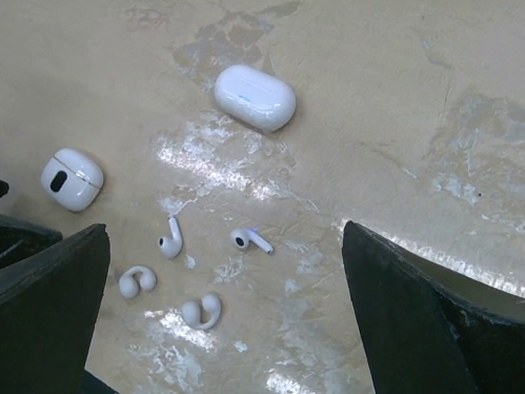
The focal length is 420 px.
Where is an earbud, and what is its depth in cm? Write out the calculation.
Location: (129, 287)
Opposite edges: (119, 287), (153, 273)
Size in pixels = √((153 − 119)² + (287 − 273)²) = 37 px
Physical size ≈ 2.7 cm
Depth = focal length × physical size / size in pixels = 420 × 2.7 / 37 = 30.6 cm
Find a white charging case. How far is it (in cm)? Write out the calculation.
Location: (248, 94)
Opposite edges: (216, 79), (291, 115)
Size in pixels = √((291 − 216)² + (115 − 79)²) = 83 px
Physical size ≈ 6.6 cm
Depth = focal length × physical size / size in pixels = 420 × 6.6 / 83 = 33.4 cm
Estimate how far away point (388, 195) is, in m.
0.281
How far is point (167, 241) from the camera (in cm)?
30.4
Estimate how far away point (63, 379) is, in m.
0.107
